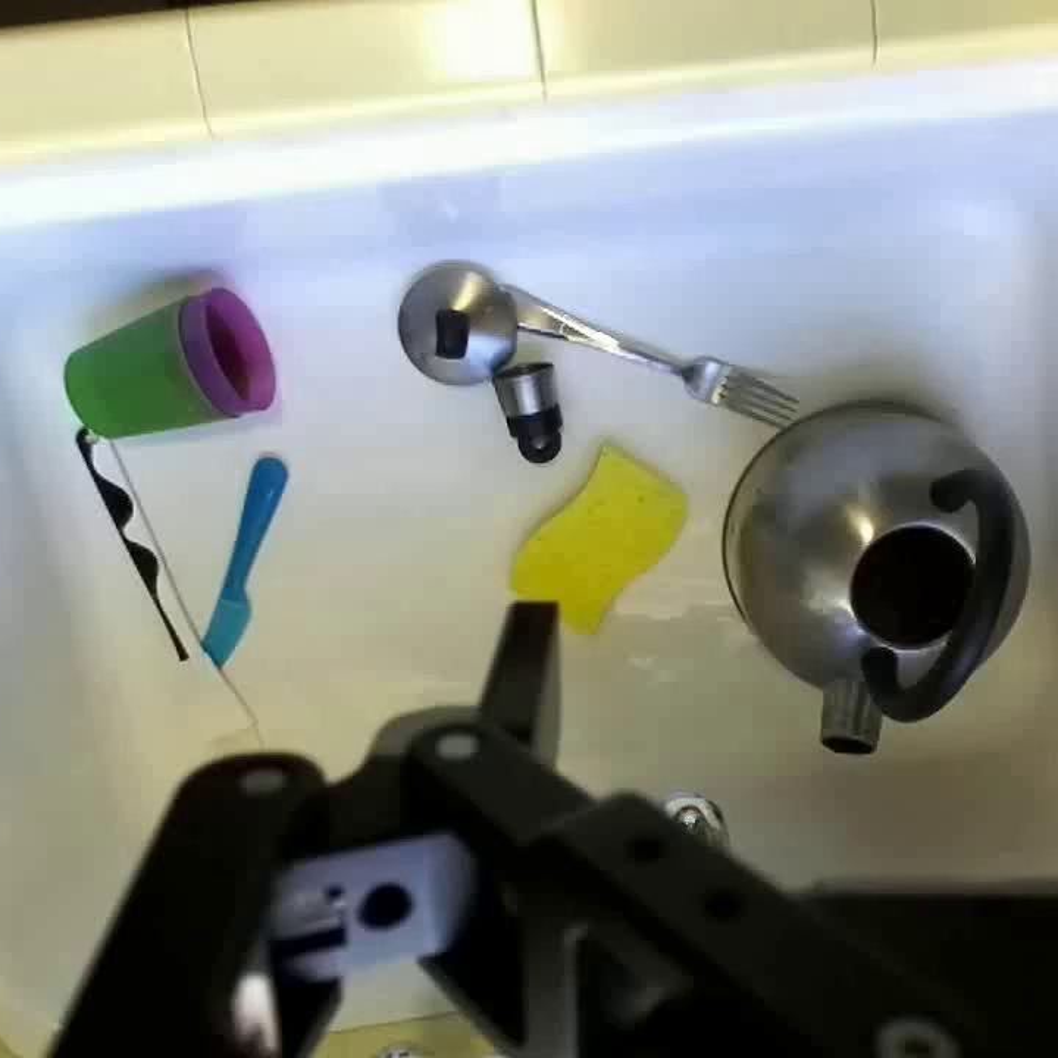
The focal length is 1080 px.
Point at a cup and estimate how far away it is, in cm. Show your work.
Position in the image: (138, 375)
Opposite edges: (74, 411), (264, 337)
Span in pixels = sqrt((264 - 74)^2 + (411 - 337)^2) = 204 px
Real span ≈ 9.1 cm
Depth = focal length * real span / span in pixels = 1080 * 9.1 / 204 = 48.2 cm
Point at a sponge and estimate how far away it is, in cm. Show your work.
Position in the image: (607, 535)
Opposite edges: (555, 507), (639, 576)
Span in pixels = sqrt((639 - 555)^2 + (576 - 507)^2) = 109 px
Real span ≈ 5.5 cm
Depth = focal length * real span / span in pixels = 1080 * 5.5 / 109 = 54.5 cm
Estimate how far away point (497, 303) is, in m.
0.490
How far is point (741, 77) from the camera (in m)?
0.393
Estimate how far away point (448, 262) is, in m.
0.489
